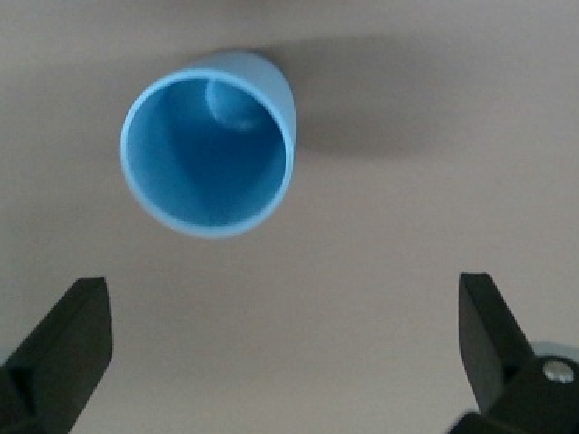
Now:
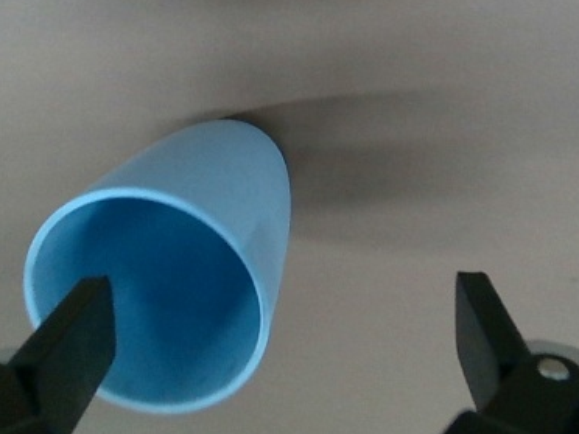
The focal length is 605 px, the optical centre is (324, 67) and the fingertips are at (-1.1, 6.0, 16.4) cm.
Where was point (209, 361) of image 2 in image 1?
[246, 205]
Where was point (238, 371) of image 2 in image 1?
[265, 207]
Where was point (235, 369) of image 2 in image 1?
[263, 206]
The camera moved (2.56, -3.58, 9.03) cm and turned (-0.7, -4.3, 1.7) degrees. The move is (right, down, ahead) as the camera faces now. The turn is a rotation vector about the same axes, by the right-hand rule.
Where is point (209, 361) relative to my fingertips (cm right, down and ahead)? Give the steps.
Same point in image 1: (246, 205)
Lens distortion: small
Corrected for the turn = (246, 205) rotated by (0.7, 4.3, -1.7) degrees = (296, 198)
Parallax in y = 198 − 361 = -163 px
Pixels from centre = 198 − 67 = 131 px
Depth = (focal length × move down − pixels from centre × move ahead) / parallax = (605 × (-3.58) − 131 × 9.03) / (-163) = (-2165.9 − 1182.93) / (-163) = -3348.83 / (-163) = 20.5 cm
Right of the camera = (x − centre x) × depth / focal length = (209 − 324) × 20.5 / 605 = -3.9 cm
Down from the camera = (y − centre y) × depth / focal length = (361 − 67) × 20.5 / 605 = 10.0 cm
From the fingertips = (right, down, depth) − fingertips = (-3.9, 10.0, 20.5) − (-1.1, 6.0, 16.4) = (-2.8, 4.0, 4.1) cm
Between the fingers? no
